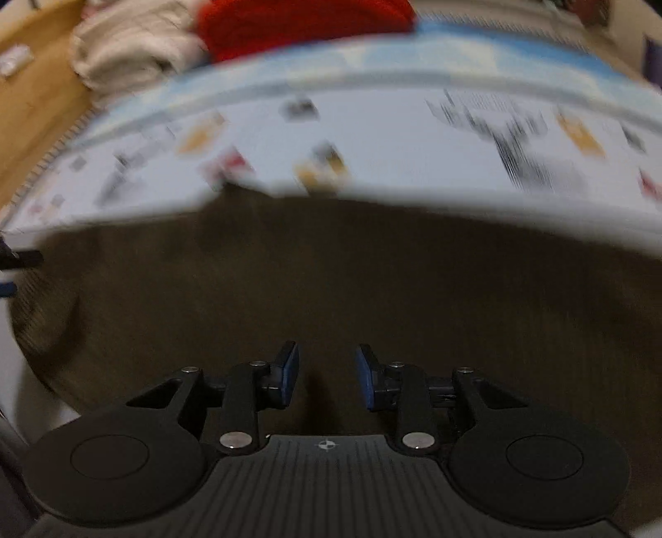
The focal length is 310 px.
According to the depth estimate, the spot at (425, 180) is 29.6 cm from the camera.
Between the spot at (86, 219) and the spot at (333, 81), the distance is 50.1 cm.
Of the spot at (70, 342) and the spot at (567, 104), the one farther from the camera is the spot at (567, 104).
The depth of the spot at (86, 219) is 39.1 cm.
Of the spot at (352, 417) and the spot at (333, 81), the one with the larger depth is the spot at (333, 81).
